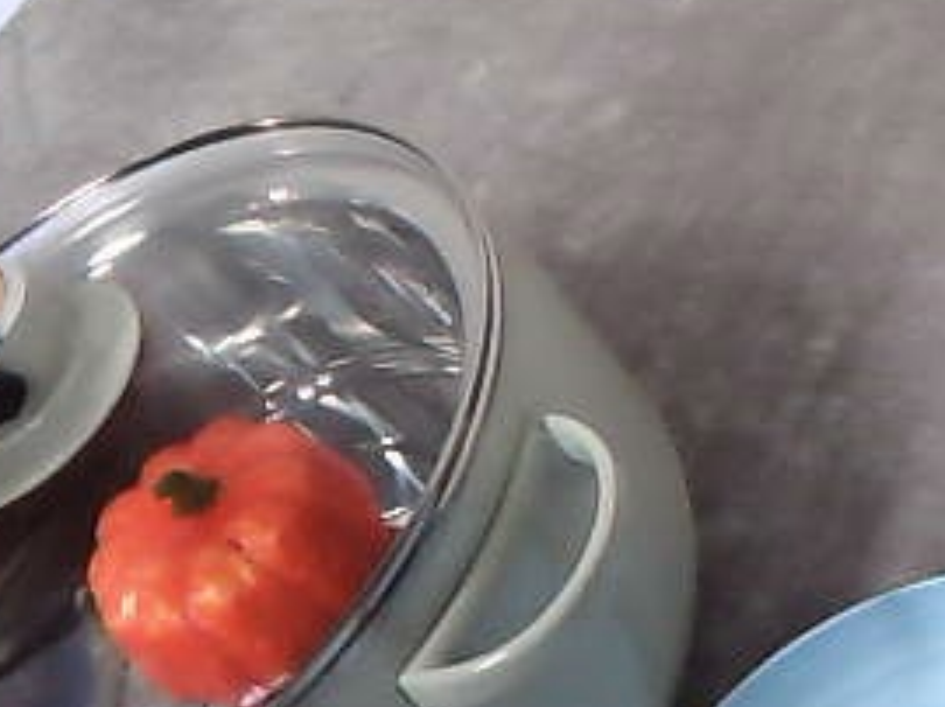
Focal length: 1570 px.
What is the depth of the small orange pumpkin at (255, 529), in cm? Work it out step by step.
True size ~ 7.8 cm
Edges: (135, 669), (327, 446)
Size in the image = sqrt((327 - 135)**2 + (669 - 446)**2) = 294 px
Depth = focal length * true size / size in the image = 1570 * 7.8 / 294 = 41.7 cm
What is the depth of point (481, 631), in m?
0.349
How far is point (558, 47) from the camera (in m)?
0.677
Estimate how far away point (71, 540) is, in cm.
47.2
